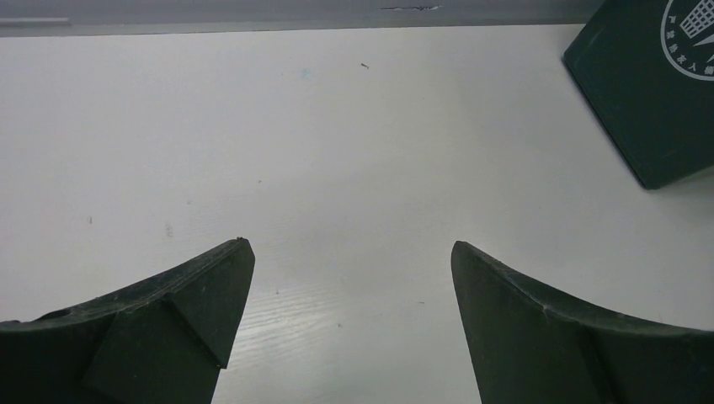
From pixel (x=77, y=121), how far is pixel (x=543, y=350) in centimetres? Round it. 49 centimeters.
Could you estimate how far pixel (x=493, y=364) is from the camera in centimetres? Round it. 10 centimeters.
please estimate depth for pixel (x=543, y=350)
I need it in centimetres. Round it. 7 centimeters.
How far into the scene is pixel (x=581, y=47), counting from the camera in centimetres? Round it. 55 centimeters.
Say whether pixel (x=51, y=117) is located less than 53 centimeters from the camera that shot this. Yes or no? Yes.
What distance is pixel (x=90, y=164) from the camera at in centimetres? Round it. 38 centimeters.
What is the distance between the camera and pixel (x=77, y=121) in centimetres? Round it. 39 centimeters.
